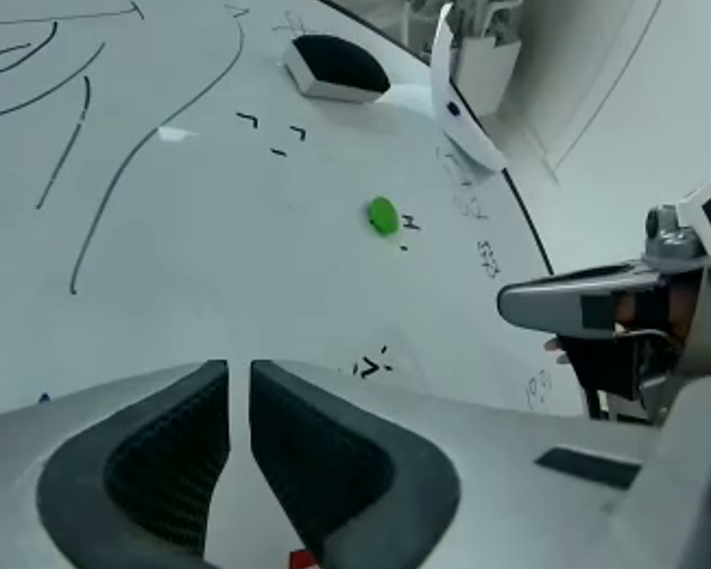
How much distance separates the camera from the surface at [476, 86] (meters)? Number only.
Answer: 2.516
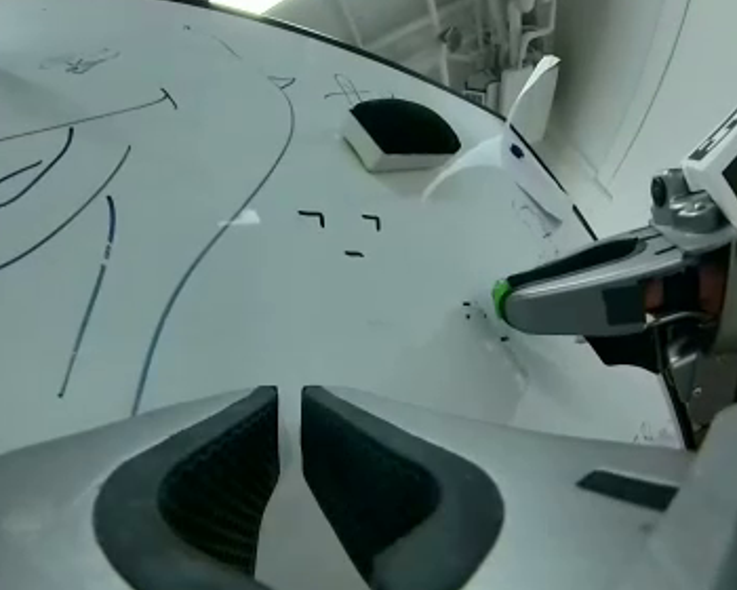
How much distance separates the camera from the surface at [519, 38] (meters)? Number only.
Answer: 1.667
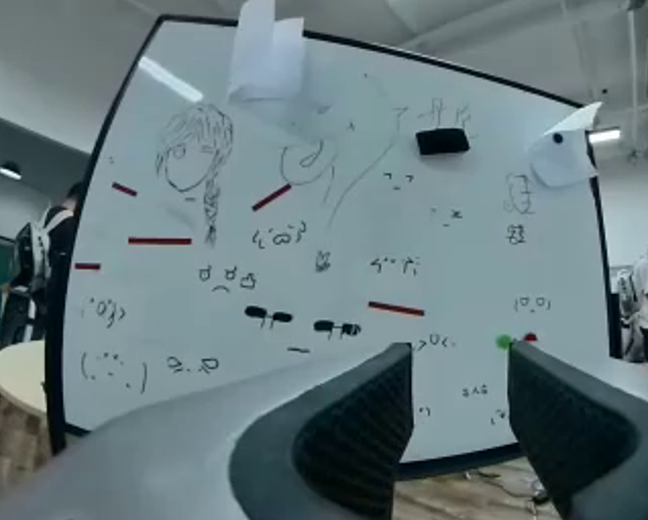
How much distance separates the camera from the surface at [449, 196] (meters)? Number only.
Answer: 0.579
